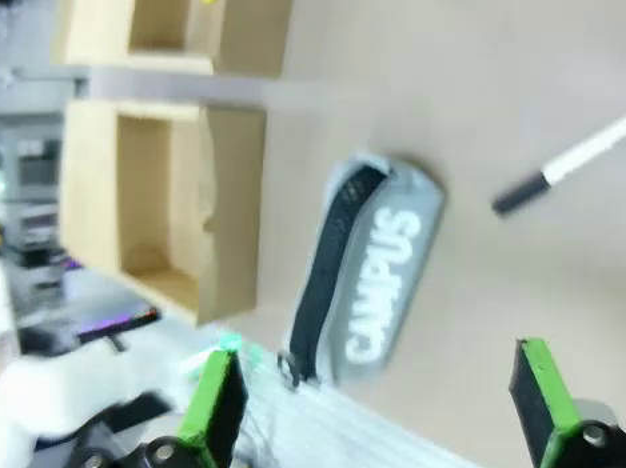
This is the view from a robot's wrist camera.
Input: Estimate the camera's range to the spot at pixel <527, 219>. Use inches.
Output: 13.9
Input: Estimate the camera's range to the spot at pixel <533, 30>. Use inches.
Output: 12.7
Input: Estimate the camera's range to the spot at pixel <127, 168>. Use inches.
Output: 23.7
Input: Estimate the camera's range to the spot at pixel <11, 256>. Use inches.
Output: 76.0
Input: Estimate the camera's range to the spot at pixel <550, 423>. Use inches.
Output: 4.1
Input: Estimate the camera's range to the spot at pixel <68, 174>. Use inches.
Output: 27.5
